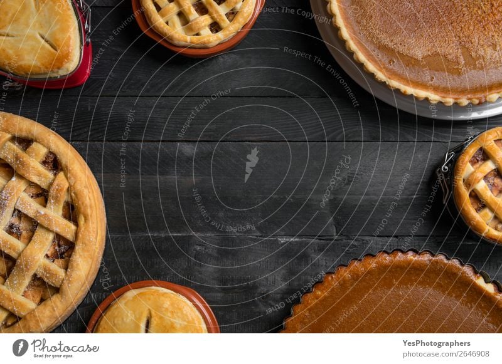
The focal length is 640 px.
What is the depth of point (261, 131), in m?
0.622
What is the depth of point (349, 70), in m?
0.607
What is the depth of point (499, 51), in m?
0.594
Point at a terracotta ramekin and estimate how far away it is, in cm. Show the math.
Position in the image: (167, 286)
Edge pixels: (103, 301), (208, 304)
Size in the image = sqrt((208 - 103)^2 + (304 - 301)^2) = 105 px
True size: about 9.6 cm
Depth = focal length * true size / size in the image = 640 * 9.6 / 105 = 58.5 cm
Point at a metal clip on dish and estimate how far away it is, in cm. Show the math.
Position in the image: (448, 167)
Edge pixels: (443, 203), (469, 136)
Size in the image = sqrt((469 - 443)^2 + (203 - 136)^2) = 72 px
True size: about 6.8 cm
Depth = focal length * true size / size in the image = 640 * 6.8 / 72 = 60.4 cm
